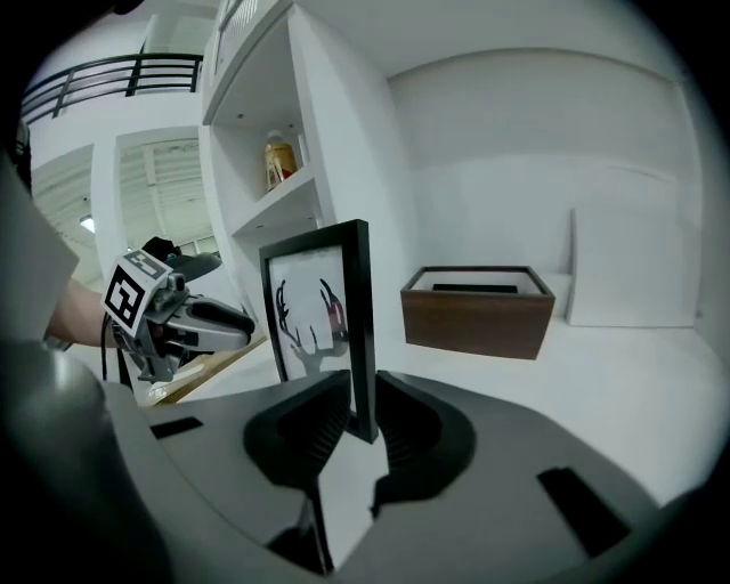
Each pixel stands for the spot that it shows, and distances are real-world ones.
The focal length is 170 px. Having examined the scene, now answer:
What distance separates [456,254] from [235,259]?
0.44 metres

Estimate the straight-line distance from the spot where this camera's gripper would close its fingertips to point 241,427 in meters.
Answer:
0.08

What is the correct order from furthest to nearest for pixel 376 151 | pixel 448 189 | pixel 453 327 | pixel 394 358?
1. pixel 448 189
2. pixel 394 358
3. pixel 453 327
4. pixel 376 151

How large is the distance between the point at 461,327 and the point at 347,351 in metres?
0.16

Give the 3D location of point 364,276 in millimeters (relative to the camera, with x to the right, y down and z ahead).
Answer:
(-1, -9, 119)

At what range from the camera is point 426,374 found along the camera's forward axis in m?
0.21

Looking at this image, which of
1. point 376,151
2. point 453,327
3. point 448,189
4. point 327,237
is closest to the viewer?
point 327,237

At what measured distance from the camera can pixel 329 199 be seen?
0.13 m

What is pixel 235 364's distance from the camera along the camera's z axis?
0.29 m

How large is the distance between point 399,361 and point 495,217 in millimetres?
298

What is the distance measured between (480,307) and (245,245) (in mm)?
410

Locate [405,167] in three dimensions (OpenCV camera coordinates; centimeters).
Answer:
(6.8, -21.1, 25.7)

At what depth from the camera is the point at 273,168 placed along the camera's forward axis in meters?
0.27

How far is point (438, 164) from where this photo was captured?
268mm

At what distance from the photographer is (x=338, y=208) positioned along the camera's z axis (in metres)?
0.14

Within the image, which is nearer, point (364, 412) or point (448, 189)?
point (364, 412)

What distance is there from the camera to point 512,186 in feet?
0.71

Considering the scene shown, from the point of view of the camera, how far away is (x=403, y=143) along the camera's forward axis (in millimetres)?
254

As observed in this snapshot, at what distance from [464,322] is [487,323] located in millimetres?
30

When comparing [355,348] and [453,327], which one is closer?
[355,348]

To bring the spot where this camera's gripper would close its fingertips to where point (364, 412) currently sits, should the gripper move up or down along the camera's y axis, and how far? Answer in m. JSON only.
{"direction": "down", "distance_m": 0.058}

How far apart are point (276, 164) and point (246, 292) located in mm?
260

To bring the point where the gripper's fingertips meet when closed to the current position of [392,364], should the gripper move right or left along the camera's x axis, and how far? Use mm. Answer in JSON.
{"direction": "right", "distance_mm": 46}

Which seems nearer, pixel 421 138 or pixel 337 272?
pixel 337 272

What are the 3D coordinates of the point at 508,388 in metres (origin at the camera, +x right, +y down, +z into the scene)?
(0.169, 0.118, 0.154)

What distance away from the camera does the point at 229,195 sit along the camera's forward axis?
0.26 m

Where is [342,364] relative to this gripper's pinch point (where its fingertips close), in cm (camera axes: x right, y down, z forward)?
(-1.4, 1.4, 4.0)
